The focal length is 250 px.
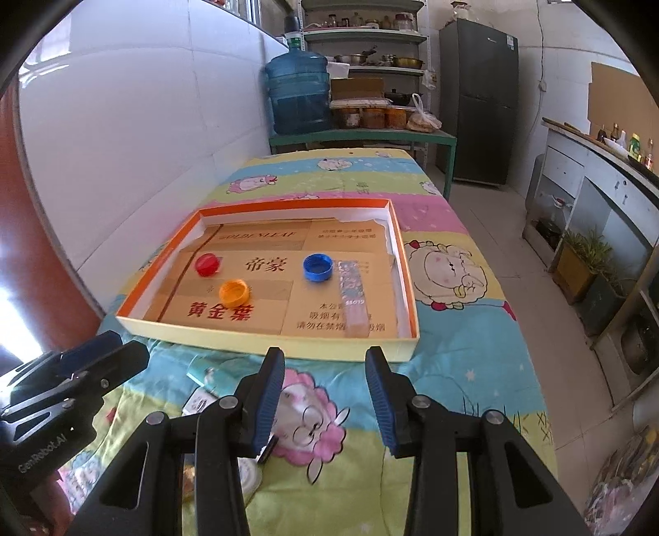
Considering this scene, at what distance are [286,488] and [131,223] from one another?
0.409 m

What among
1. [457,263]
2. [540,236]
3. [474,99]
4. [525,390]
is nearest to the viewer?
[525,390]

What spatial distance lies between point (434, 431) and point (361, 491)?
0.108 m

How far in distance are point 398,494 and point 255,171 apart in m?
0.687

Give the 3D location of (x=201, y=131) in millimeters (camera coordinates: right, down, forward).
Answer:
(-296, -370, 458)

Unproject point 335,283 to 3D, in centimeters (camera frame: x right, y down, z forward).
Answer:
(0.8, -0.5, 25.9)

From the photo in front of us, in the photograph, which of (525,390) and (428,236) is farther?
(428,236)

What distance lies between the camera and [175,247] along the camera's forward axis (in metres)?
0.311

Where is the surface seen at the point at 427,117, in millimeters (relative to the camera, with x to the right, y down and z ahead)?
(436, -741, 850)

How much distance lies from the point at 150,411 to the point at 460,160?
2.248 metres

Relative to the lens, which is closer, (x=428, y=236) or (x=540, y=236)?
(x=428, y=236)

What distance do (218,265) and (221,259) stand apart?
0.046 feet

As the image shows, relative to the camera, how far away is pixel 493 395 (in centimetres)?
15.8

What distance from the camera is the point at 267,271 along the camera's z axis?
276 mm

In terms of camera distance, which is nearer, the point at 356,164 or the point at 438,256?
the point at 438,256

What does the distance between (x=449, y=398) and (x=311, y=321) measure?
136mm

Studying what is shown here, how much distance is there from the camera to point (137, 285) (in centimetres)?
23.9

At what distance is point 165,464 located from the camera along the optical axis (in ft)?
0.160

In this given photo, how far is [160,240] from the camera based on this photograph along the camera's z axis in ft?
1.248

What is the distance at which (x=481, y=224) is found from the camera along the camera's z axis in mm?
1312

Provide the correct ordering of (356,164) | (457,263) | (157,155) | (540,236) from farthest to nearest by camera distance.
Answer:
(540,236) > (356,164) > (157,155) > (457,263)

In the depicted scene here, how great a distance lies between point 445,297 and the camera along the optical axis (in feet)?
0.784

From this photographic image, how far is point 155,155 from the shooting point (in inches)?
13.03
